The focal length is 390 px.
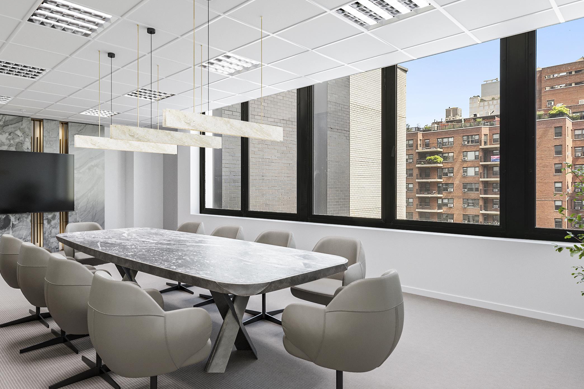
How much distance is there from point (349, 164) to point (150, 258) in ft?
12.9

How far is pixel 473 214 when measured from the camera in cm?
503

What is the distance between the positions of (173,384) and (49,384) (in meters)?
0.89

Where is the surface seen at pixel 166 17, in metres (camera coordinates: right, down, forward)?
(-1.16, -1.62, 3.47)

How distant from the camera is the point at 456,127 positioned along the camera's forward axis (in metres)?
5.24

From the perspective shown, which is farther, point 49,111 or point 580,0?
point 49,111

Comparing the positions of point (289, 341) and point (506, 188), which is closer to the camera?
point (289, 341)

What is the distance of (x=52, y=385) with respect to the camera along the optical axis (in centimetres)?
253

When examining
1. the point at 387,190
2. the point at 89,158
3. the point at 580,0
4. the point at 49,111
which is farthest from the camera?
the point at 89,158

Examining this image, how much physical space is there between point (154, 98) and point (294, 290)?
4.54 metres

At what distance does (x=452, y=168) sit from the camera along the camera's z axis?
5.27 metres

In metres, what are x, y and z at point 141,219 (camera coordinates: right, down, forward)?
(-3.77, 0.63, 9.38)

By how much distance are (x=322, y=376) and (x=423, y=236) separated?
9.09 feet

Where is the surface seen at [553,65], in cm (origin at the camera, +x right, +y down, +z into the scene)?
(273, -138, 455)

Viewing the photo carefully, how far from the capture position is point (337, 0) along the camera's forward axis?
11.1 ft

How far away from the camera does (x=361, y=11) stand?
3691 mm

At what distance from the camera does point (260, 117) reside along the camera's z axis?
752 cm

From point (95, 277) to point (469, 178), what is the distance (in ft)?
14.7

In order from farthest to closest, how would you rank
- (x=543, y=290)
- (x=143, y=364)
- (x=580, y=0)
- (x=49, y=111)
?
(x=49, y=111), (x=543, y=290), (x=580, y=0), (x=143, y=364)

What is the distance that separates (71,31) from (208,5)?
4.98 feet

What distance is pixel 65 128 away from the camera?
8254 millimetres

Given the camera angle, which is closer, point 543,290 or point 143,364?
point 143,364

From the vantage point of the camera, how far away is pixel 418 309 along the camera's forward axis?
467 centimetres
